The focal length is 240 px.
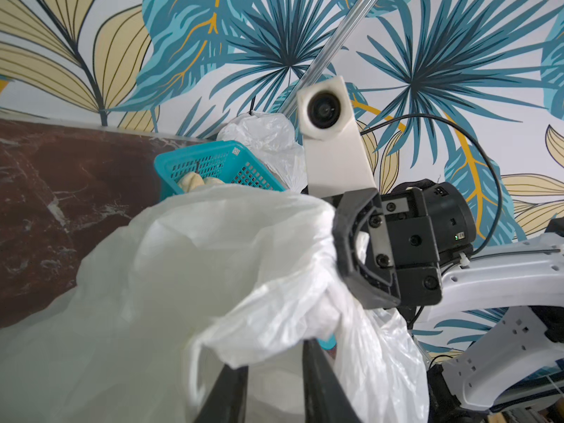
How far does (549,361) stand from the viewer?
31.9 cm

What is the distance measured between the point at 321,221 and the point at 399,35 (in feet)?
2.668

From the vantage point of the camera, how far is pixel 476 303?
257mm

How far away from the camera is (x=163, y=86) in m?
0.489

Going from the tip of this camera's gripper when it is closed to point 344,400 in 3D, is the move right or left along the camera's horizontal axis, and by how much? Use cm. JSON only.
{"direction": "right", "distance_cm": 1.9}

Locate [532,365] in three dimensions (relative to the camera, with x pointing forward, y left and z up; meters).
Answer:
(0.332, -0.340, -0.196)

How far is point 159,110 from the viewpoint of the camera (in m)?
0.521

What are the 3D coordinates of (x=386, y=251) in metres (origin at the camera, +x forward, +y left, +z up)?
(0.139, -0.060, -0.021)

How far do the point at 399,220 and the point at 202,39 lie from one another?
1.691 ft

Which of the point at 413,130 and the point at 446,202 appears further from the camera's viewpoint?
the point at 413,130

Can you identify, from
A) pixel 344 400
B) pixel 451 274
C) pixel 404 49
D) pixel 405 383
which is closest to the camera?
pixel 344 400

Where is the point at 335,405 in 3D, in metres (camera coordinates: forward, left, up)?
(0.062, -0.014, -0.047)

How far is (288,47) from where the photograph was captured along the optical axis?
0.655 m

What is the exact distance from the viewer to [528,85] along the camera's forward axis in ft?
1.851

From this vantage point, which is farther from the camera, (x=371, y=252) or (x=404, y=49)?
(x=404, y=49)

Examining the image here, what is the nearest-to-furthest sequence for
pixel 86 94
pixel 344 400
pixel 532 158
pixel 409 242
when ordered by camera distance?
1. pixel 344 400
2. pixel 409 242
3. pixel 86 94
4. pixel 532 158

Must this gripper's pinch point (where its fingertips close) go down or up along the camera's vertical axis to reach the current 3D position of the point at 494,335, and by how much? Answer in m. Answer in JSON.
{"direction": "down", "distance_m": 0.131}

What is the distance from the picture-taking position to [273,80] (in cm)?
71.6

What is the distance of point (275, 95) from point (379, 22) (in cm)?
35.4

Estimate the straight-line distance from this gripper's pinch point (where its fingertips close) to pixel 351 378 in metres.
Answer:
0.030

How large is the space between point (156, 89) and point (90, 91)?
0.116 metres

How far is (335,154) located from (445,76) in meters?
0.684

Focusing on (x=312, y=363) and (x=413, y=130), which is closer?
(x=312, y=363)

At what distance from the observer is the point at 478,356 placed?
1.287 ft

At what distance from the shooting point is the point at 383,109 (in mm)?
715

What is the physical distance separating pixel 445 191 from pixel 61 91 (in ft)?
1.814

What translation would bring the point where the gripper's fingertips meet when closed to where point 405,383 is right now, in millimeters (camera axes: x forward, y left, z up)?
(26, -65, -31)
